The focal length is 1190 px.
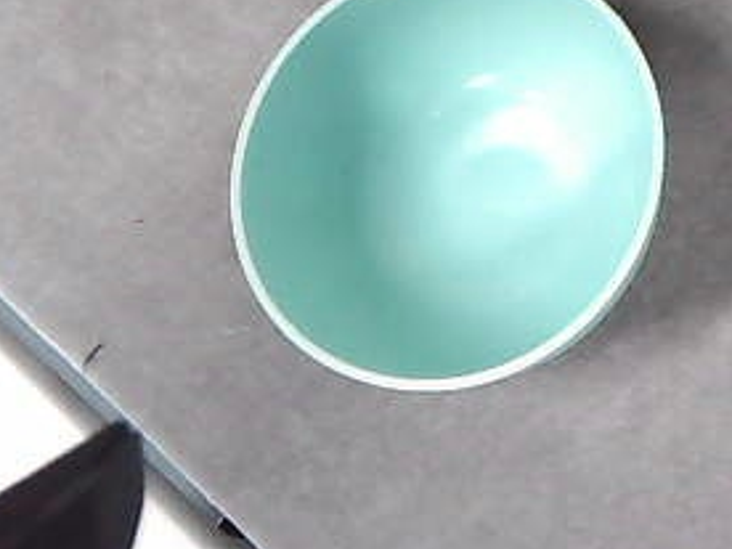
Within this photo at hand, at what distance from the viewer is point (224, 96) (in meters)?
0.41

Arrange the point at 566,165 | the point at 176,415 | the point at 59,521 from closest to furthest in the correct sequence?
1. the point at 59,521
2. the point at 566,165
3. the point at 176,415

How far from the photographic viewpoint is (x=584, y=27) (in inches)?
12.38

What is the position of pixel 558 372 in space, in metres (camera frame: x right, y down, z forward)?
(0.055, 0.028, 0.342)

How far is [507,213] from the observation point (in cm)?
35.5

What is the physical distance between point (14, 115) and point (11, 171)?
21 mm

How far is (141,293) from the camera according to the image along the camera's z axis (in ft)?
1.32

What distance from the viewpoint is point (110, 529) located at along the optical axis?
11.9 cm

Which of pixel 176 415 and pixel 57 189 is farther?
pixel 57 189

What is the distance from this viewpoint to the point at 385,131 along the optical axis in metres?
0.36

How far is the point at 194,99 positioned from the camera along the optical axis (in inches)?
16.12

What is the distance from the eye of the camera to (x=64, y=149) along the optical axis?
16.74 inches

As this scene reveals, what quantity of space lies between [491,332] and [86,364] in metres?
0.14

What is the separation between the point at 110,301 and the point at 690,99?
0.650 feet

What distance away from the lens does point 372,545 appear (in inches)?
13.91

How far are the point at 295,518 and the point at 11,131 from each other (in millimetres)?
175

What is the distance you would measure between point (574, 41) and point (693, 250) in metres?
0.07

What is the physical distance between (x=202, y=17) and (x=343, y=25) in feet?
0.30

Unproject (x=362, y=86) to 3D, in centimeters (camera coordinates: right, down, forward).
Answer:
(-0.1, -5.6, 35.4)

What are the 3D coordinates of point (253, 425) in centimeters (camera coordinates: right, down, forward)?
(-3.4, 4.6, 37.6)

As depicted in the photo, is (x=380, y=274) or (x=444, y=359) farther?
(x=380, y=274)

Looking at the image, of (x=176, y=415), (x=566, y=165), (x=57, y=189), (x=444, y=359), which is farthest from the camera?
(x=57, y=189)

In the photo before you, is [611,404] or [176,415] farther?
[176,415]
